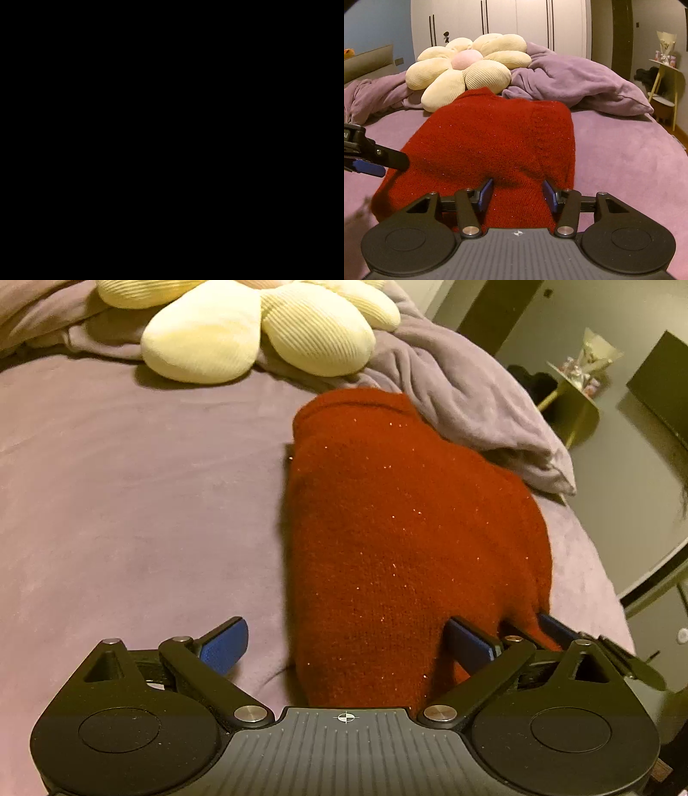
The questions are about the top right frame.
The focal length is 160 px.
Verify: the purple bed cover located at [623, 155] has smaller depth from the camera than the cream flower-shaped cushion located at [464, 64]. Yes or no? Yes
Verify: the spot at [483, 39] has smaller depth from the camera than the rumpled purple blanket located at [576, 84]. Yes or no? No
Verify: the spot at [560, 176] has smaller depth from the camera than the spot at [574, 207]. Yes or no? No
Verify: the spot at [553, 175] has smaller depth from the camera than the spot at [550, 26]. Yes or no? Yes
What's the range from the camera to the spot at [420, 43]? Roughly 66.9 in
What's the z-distance of the spot at [627, 45] from the camera? Roughly 75.7 in
